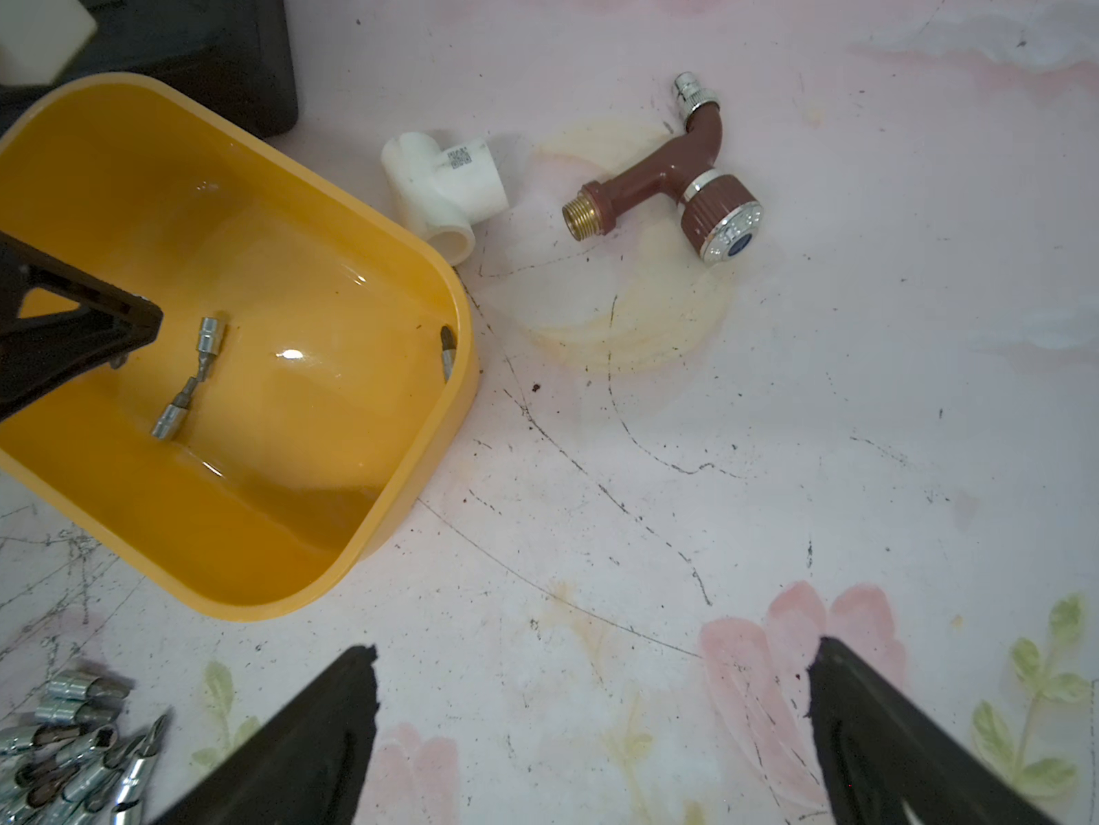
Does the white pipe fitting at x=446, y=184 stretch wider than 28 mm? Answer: yes
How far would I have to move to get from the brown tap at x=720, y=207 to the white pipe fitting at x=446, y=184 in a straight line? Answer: approx 142 mm
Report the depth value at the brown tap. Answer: Close to 236 mm.
